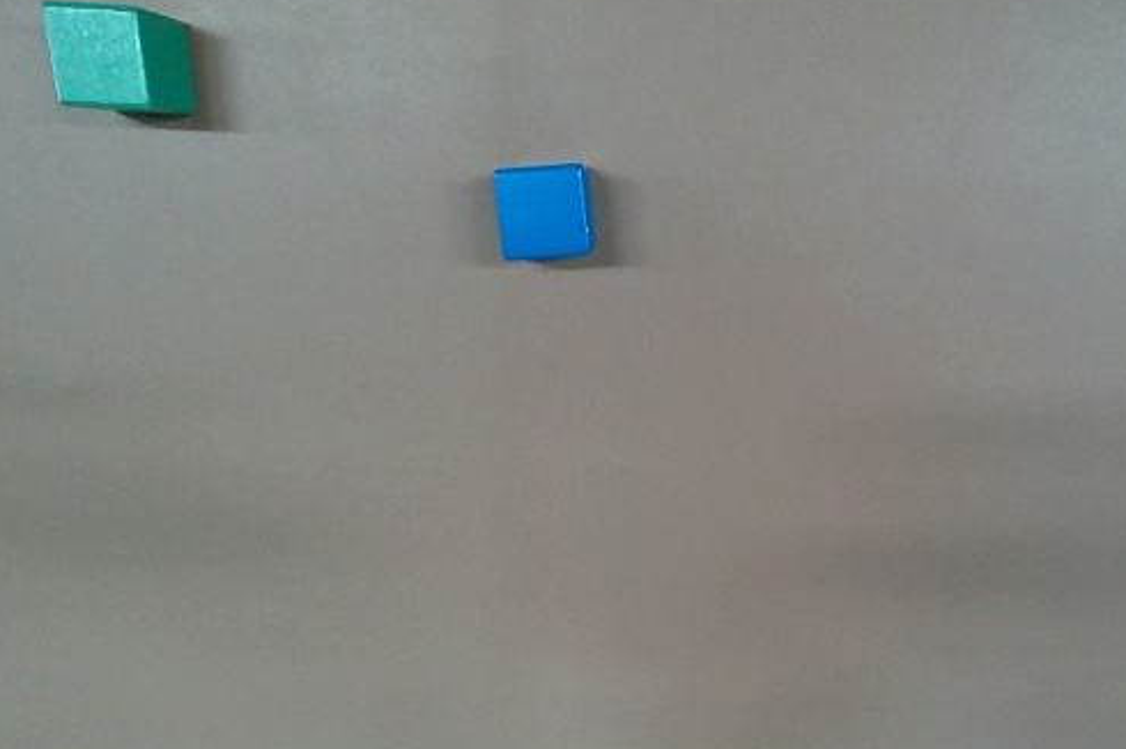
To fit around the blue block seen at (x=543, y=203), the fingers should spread 0.05 m.
